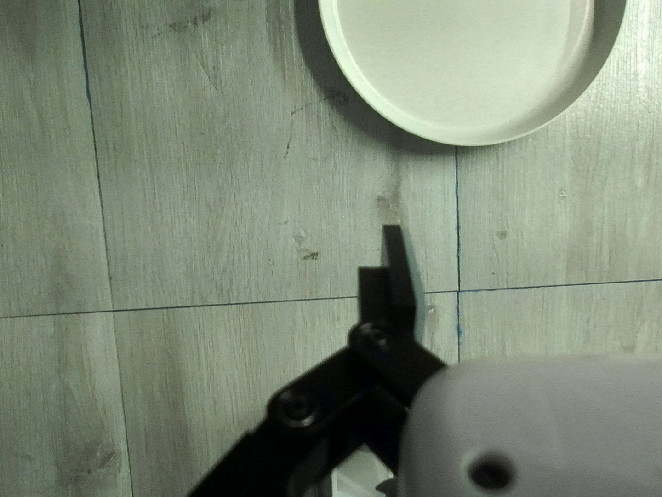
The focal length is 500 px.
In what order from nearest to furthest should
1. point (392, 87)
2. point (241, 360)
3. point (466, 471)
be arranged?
point (466, 471)
point (392, 87)
point (241, 360)

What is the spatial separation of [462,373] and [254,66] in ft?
1.279

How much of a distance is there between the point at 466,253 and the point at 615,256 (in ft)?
0.454

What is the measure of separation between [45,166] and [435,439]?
44.8 centimetres

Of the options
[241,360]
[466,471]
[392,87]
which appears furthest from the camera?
[241,360]

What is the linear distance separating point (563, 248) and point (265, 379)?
0.296 m

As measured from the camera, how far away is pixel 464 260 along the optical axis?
443mm

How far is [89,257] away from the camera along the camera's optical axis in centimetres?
43.7

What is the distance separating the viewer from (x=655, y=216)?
440 mm

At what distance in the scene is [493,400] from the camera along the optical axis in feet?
0.241

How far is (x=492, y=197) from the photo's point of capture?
0.436m

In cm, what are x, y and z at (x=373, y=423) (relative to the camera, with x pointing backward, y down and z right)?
(-10.8, 3.8, 0.9)

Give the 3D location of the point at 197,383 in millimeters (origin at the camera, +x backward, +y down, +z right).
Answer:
(-454, 122, -120)

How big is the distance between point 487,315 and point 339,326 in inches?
5.35

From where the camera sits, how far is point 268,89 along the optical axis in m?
0.421

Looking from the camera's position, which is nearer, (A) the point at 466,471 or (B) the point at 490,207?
(A) the point at 466,471

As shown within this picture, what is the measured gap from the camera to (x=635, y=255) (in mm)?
444

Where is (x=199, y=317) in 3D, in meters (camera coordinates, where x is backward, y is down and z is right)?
(-0.446, 0.062, -0.117)

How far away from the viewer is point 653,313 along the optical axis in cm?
45.1

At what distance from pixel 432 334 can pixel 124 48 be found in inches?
14.18

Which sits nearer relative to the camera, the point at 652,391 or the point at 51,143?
the point at 652,391

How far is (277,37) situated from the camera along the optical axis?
415mm

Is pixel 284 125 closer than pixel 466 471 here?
No
